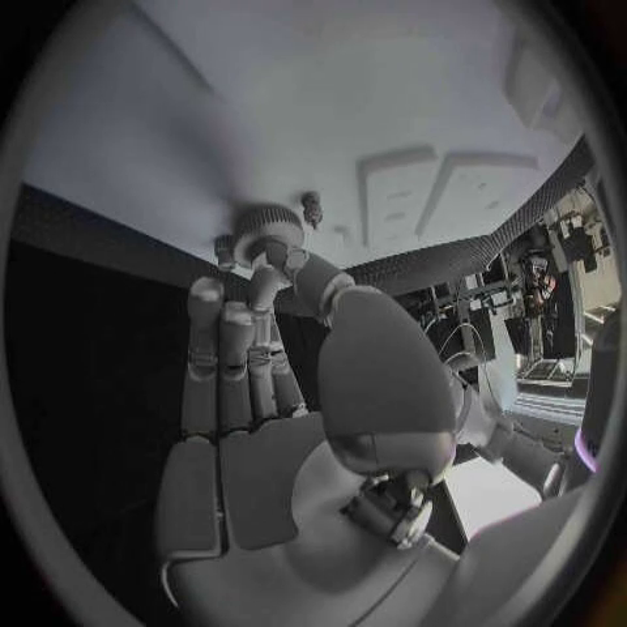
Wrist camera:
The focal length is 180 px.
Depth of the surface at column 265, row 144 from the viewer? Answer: 7.5 centimeters.
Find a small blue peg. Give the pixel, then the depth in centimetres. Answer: There isn't a small blue peg in this view.
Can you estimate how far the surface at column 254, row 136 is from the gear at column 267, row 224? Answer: 5.0 centimeters.
